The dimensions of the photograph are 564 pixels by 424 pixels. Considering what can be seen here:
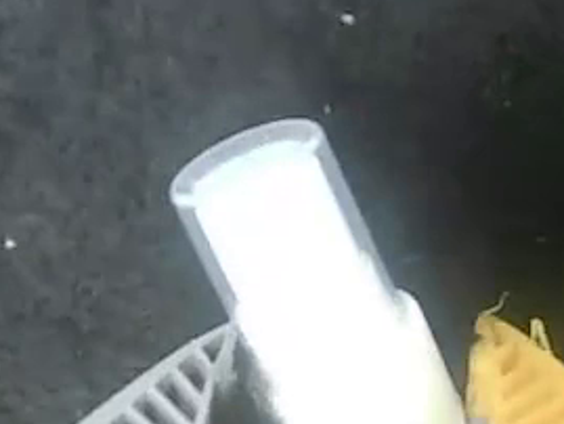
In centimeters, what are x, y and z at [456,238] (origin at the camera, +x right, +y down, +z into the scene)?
(2.1, 0.3, 11.2)

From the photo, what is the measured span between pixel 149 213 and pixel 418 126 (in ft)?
0.11

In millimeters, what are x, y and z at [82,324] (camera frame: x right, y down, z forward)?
(-24, 14, 120)

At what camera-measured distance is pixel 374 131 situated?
10.6 cm

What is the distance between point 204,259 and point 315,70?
2.5cm

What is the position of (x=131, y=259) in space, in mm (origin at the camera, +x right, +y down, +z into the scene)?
(-18, 6, 115)

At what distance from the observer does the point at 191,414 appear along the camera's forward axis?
0.11 metres

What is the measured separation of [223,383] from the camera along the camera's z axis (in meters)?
0.12

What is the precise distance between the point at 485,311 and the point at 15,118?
0.06 m

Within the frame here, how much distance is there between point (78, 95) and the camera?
0.11 m

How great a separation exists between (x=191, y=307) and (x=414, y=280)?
0.03m

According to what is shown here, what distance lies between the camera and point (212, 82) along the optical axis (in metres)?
0.10

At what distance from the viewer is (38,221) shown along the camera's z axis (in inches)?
4.47

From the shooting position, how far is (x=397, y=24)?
10.0 centimetres

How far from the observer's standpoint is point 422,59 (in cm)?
10.2

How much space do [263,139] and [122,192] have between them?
1.8 centimetres

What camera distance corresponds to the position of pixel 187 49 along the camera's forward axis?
10.3 centimetres

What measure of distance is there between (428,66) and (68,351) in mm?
57
